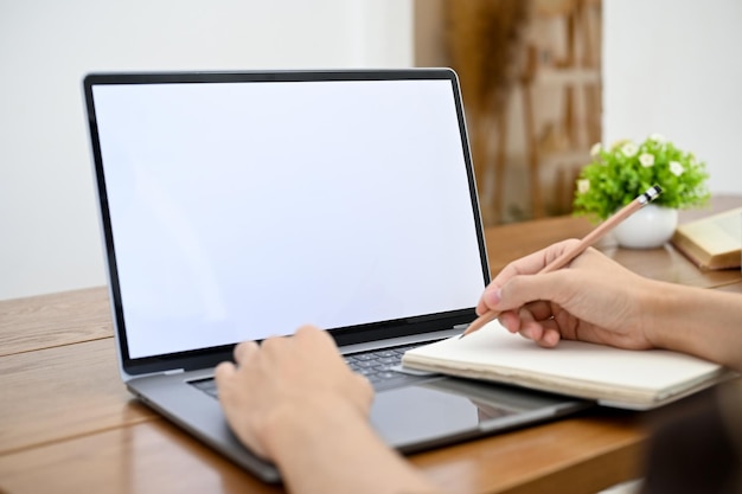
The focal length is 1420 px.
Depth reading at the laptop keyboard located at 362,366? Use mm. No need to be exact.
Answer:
996mm
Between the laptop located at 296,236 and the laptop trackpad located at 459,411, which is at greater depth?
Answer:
the laptop
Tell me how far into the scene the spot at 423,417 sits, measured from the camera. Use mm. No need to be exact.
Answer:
879mm
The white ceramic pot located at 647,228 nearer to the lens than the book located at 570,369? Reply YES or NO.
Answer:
NO
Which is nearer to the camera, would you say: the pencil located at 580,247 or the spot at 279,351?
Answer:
the spot at 279,351
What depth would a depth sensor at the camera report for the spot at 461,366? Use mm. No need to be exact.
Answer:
945mm
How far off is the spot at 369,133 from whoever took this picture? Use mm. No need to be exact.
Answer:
1109mm
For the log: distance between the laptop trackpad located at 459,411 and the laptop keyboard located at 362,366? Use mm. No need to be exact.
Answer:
123mm
